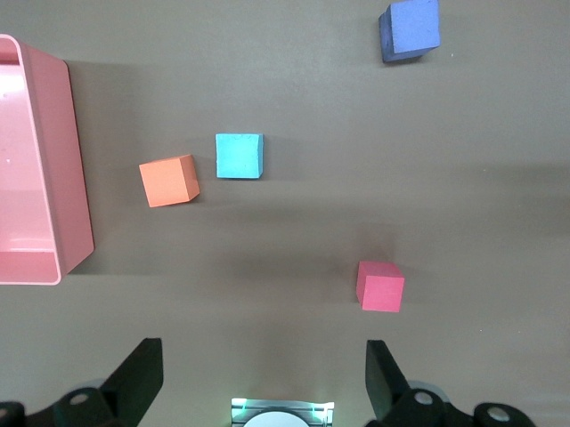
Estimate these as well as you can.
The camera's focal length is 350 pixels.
distance camera to the spot at pixel 399,350 (centimeters)	62.1
straight-line distance the spot at pixel 368,181 to the spot at pixel 362,269 (centimeters)	14.2
spatial distance the spot at pixel 399,350 to the spot at pixel 65,221 (centimeters)	58.6
nearer to lens (the spot at pixel 362,269 / the spot at pixel 52,234)	spot at pixel 52,234
camera-to-spot at pixel 368,181 distance (centimeters)	54.1
depth at the spot at pixel 473,234 (centimeters)	56.1
the spot at pixel 65,221 camera depth (centimeters)	49.0
